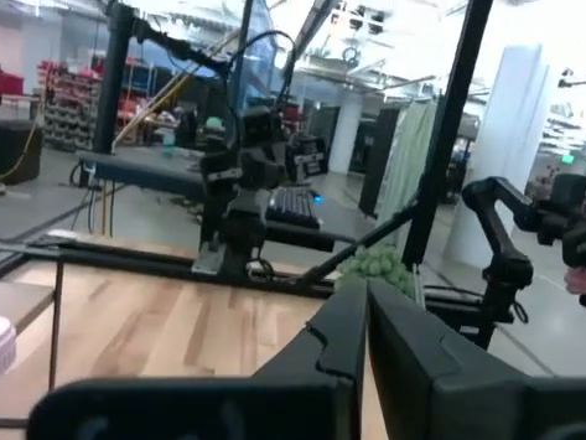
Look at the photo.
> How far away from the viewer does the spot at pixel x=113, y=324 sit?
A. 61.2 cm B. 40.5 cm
A.
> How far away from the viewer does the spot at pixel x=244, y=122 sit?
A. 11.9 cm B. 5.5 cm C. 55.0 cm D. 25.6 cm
C.
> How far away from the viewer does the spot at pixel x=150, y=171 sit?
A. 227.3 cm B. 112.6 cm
B.
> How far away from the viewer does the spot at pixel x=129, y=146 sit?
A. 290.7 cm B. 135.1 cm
B.
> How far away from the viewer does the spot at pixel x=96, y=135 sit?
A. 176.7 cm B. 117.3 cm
B.
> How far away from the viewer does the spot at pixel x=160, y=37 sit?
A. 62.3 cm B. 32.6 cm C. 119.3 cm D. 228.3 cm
C.
